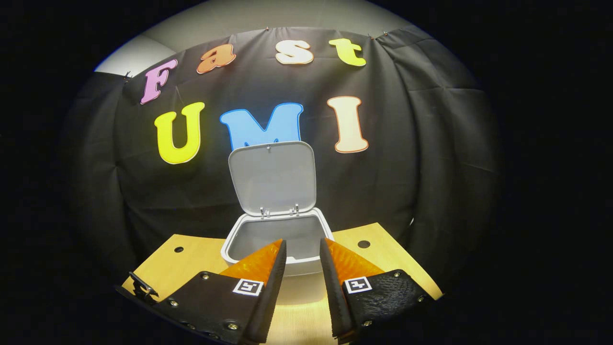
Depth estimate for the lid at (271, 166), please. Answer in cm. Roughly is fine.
Roughly 33 centimeters from the viewpoint.

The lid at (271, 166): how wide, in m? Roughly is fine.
It measures about 0.20 meters.

